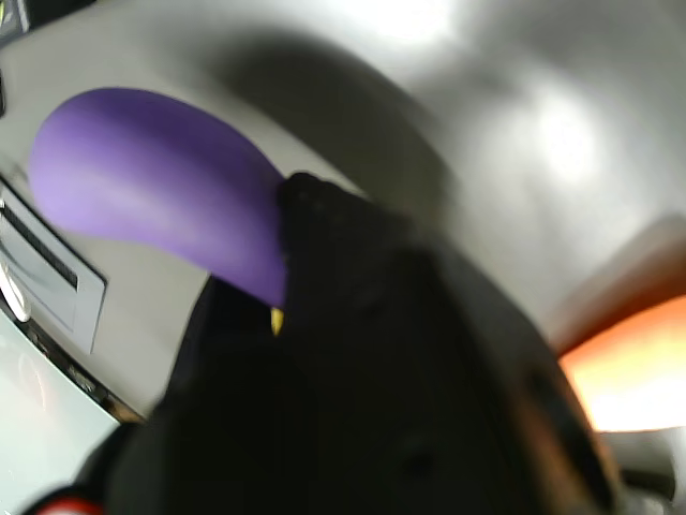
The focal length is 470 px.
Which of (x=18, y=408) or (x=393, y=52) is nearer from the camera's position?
(x=393, y=52)

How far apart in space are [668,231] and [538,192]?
51 mm

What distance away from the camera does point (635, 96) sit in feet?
0.324

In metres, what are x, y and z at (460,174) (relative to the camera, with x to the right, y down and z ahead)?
(0.040, -0.027, 0.138)

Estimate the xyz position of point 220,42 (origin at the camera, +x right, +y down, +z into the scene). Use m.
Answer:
(-0.038, -0.073, 0.138)

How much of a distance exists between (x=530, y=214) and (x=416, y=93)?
5.2 centimetres

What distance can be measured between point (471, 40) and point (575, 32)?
0.101 ft

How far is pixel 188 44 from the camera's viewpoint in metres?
0.142

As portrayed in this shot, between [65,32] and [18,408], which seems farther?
[18,408]

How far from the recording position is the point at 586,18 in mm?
92

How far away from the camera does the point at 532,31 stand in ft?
0.334

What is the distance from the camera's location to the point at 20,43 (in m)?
0.166

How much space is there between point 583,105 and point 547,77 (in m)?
0.013

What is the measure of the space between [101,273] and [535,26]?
269mm

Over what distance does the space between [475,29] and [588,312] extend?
4.29 inches

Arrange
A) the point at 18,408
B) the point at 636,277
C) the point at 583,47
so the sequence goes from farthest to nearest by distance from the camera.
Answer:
1. the point at 18,408
2. the point at 636,277
3. the point at 583,47

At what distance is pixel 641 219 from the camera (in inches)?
4.73

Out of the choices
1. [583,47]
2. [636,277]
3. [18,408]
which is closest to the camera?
[583,47]

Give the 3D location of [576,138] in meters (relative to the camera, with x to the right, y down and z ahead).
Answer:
(0.071, -0.035, 0.115)

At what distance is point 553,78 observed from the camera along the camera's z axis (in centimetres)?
10.8

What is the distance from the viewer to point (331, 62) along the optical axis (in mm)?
131

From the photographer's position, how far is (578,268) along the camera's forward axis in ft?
0.463
